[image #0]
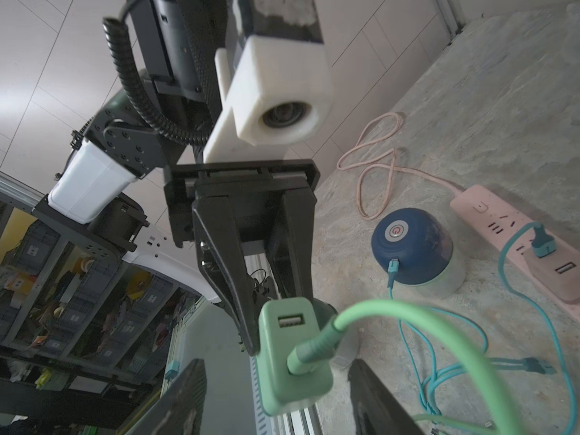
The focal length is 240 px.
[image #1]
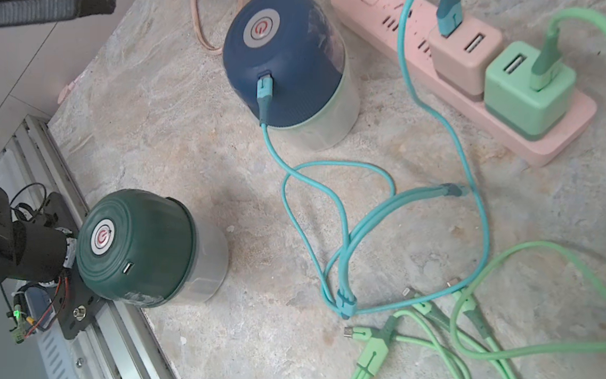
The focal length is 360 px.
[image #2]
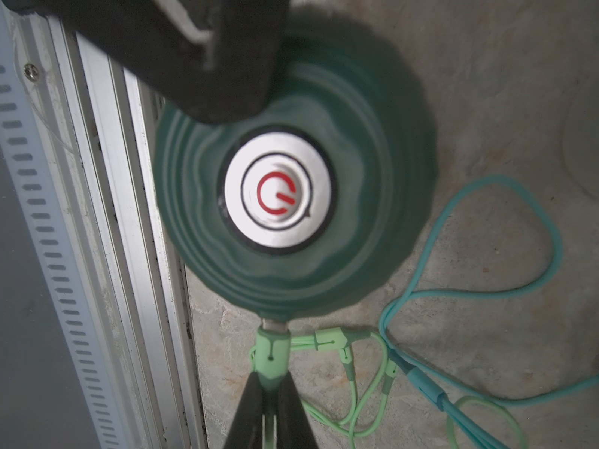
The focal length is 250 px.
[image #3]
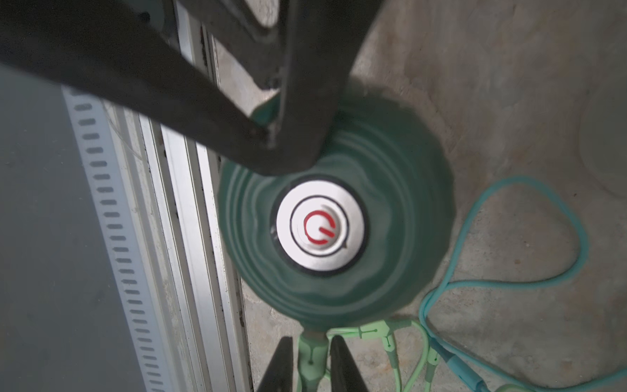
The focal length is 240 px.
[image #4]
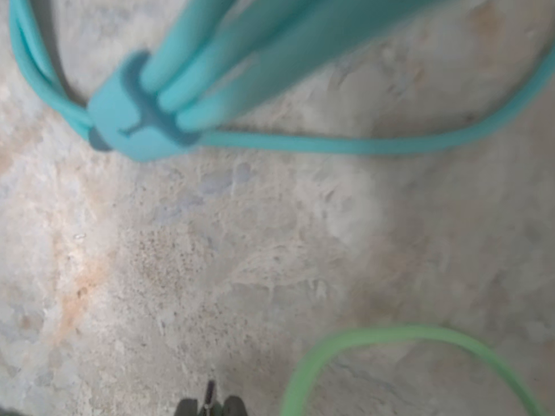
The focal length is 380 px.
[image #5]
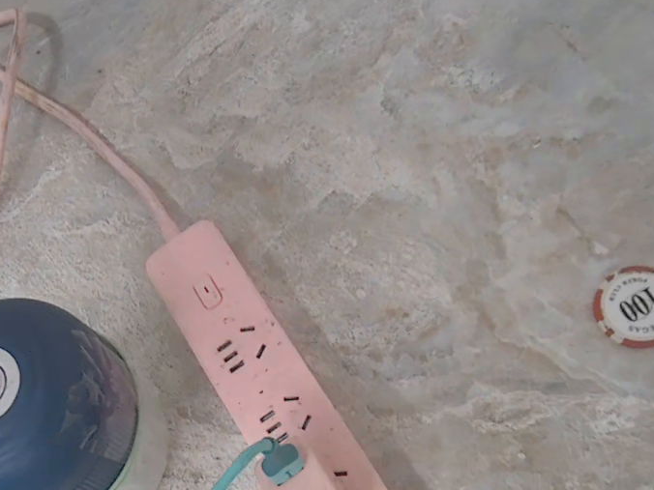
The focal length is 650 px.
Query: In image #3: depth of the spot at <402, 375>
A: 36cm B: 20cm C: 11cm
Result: B: 20cm
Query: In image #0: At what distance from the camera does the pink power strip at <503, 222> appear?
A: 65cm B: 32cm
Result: B: 32cm
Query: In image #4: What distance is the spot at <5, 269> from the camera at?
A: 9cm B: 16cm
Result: A: 9cm
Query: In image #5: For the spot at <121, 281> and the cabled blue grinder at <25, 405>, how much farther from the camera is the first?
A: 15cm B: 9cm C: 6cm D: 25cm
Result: A: 15cm
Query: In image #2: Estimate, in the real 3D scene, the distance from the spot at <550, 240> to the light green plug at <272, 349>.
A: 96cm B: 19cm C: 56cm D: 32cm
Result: B: 19cm
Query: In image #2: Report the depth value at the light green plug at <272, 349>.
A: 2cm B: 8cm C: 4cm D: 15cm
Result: B: 8cm
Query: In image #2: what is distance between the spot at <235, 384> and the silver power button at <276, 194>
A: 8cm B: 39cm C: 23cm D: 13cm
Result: C: 23cm
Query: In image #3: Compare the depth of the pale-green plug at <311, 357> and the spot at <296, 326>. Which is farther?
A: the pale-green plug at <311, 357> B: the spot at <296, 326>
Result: B: the spot at <296, 326>
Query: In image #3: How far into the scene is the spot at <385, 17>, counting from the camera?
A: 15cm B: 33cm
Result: A: 15cm
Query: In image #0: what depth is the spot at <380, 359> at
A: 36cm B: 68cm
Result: A: 36cm
